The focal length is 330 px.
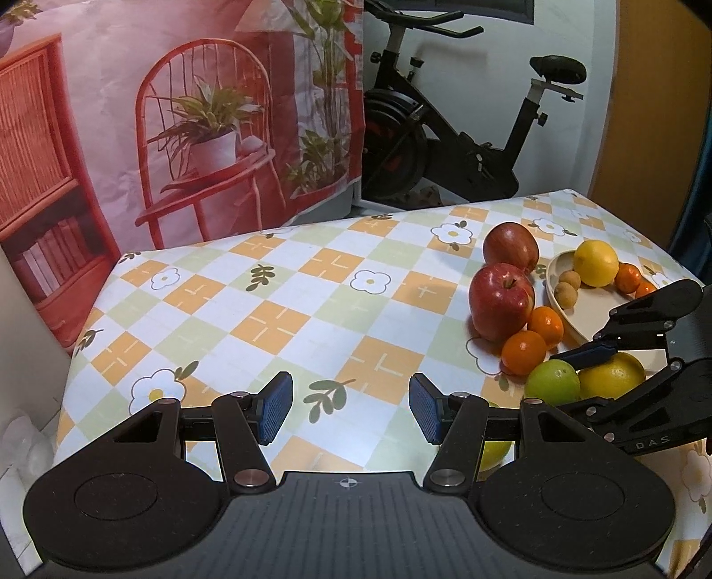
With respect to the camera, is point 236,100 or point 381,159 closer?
point 236,100

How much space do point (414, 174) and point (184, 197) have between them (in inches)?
38.00

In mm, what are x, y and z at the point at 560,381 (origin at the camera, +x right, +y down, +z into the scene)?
(147, 56, 193)

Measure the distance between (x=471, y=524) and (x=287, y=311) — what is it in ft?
0.92

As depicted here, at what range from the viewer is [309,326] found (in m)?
0.30

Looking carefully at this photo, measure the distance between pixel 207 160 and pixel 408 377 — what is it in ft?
2.25

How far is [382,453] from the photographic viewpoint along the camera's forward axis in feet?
0.68

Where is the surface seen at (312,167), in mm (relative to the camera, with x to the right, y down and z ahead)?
(-120, -440, 1037)

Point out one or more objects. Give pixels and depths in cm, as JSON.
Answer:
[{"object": "checked tablecloth", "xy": [276, 321], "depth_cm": 30.5}, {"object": "red printed backdrop", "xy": [178, 134], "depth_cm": 57.8}, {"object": "exercise bike", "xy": [467, 147], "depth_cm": 98.2}]

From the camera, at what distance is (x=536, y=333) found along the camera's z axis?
245 millimetres

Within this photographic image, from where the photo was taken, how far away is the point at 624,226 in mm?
468

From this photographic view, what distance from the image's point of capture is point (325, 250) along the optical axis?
394 millimetres

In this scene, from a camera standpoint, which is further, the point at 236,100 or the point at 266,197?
the point at 266,197

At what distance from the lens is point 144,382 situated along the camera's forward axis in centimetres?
24.7

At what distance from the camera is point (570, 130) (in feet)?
3.49

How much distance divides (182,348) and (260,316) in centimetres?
8.1

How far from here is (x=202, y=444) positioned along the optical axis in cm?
20.9
